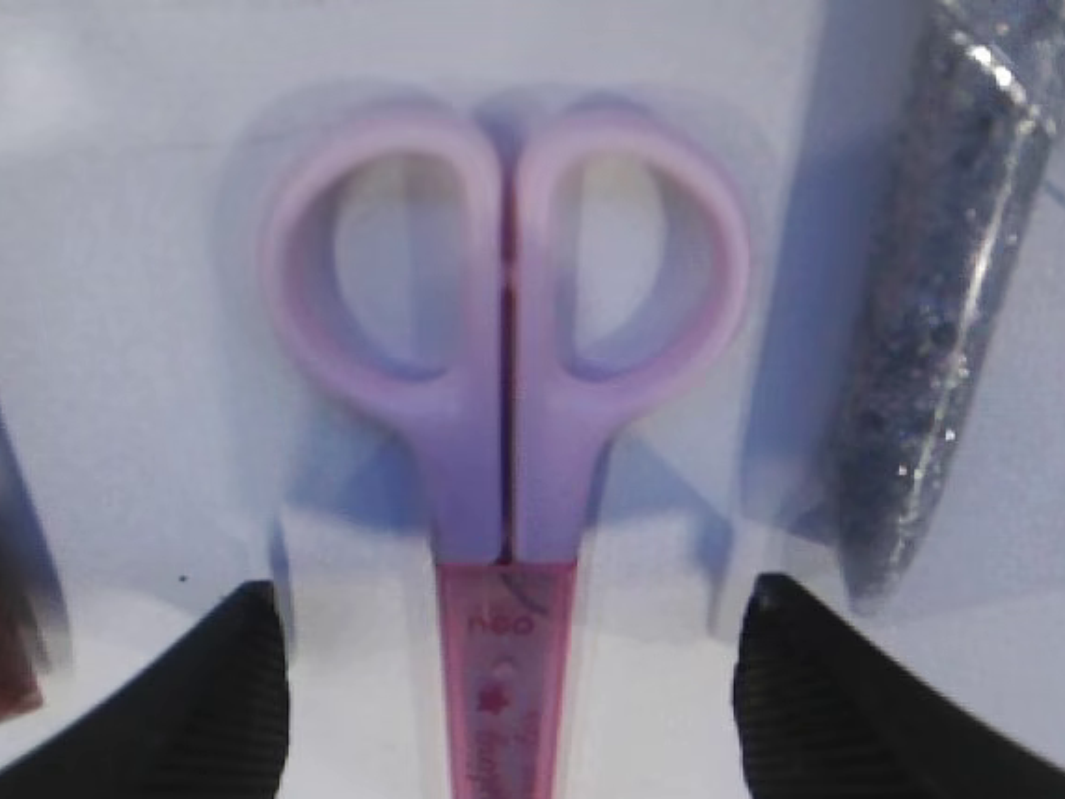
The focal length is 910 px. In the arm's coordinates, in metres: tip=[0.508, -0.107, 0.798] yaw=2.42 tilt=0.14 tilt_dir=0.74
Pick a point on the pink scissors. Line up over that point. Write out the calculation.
Pink scissors: at (507, 485)
Going straight down, the gripper lands at: (507, 604)
Offset right in the picture ~ 0.000 m
Offset up in the picture ~ 0.020 m
Picture right, in the arm's axes = (cos(yaw), sin(yaw)) = (cos(2.42), sin(2.42)) = (-0.751, 0.661)
Picture up, in the arm's axes = (-sin(yaw), cos(yaw)) = (-0.661, -0.751)
Move = offset right * picture right + offset up * picture up = 0.000 * (-0.751, 0.661) + 0.020 * (-0.661, -0.751) = (-0.013, -0.015) m
New position = tip + move = (0.508, -0.107) + (-0.013, -0.015) = (0.495, -0.122) m
Length of the move = sqrt((-0.013)**2 + (-0.015)**2) = 0.01985 m
Lined up already (within 0.02 m)? 0.01985 < 0.02, so yes
